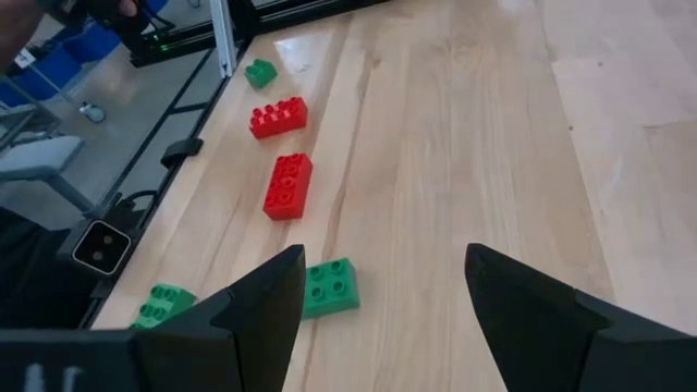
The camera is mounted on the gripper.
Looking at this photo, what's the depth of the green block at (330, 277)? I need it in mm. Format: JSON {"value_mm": 251}
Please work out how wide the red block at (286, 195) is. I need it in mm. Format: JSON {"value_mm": 34}
